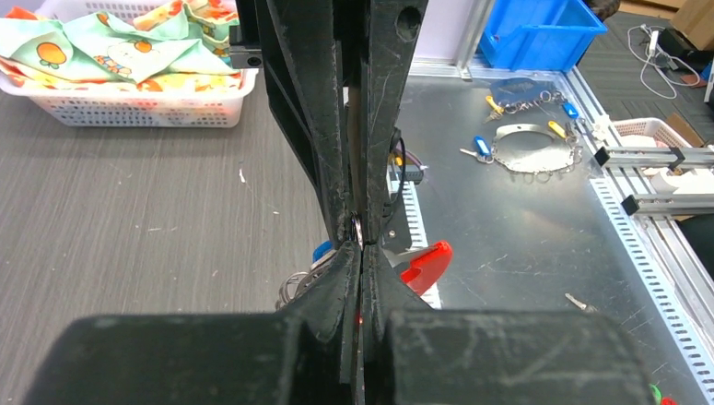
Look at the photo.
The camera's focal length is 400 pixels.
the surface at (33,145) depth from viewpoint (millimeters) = 627
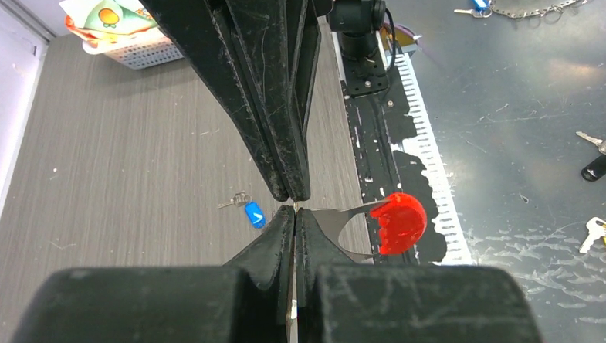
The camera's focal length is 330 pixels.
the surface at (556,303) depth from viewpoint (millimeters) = 413
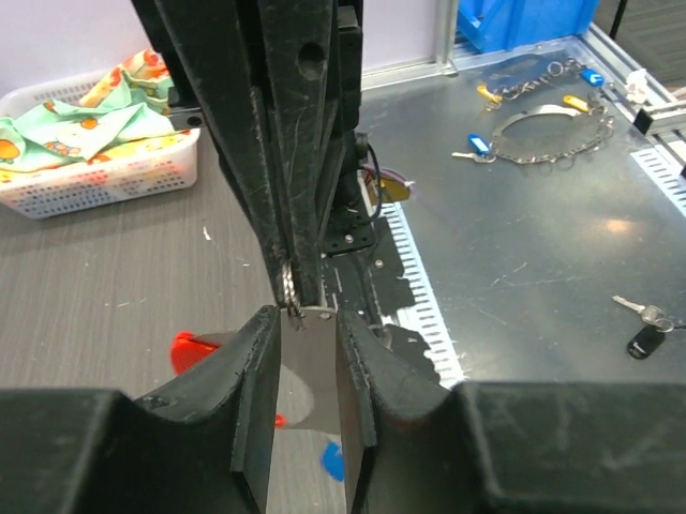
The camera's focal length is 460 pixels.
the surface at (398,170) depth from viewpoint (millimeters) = 704
